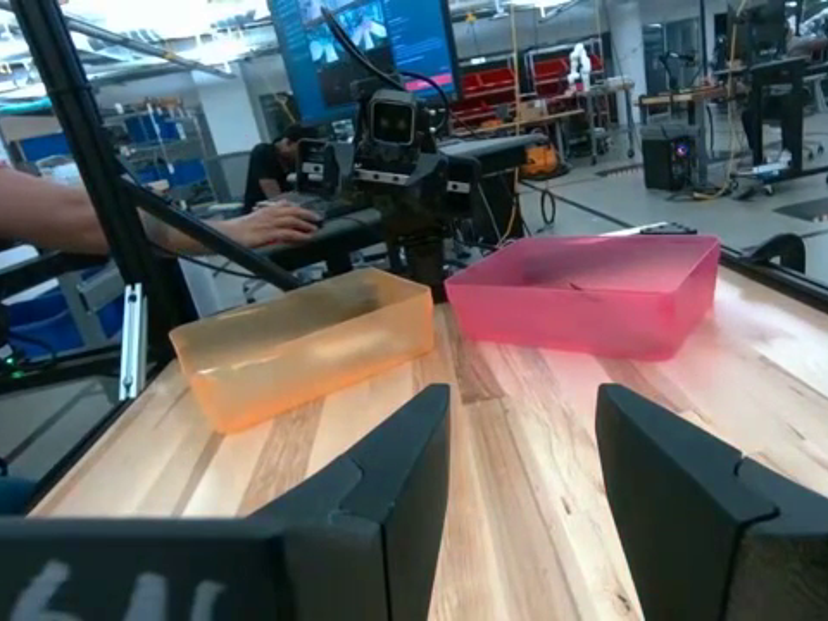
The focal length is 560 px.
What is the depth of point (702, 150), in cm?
397.1
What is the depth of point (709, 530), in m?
0.064
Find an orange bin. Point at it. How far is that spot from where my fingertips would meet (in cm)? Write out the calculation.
Where the fingertips would meet: at (527, 408), depth ~ 10.9 cm
Orange bin: at (287, 347), depth ~ 53.4 cm
Ahead = object depth - fingertip depth = 53.4 - 10.9 = 42.5 cm
Right of the fingertips ~ -19.0 cm
Down from the fingertips ~ 1.4 cm
Straight-line distance = sqrt(ahead**2 + right**2 + down**2) = sqrt(42.5**2 + (-19.0)**2 + 1.4**2) = 46.6 cm
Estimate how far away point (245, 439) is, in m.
0.501
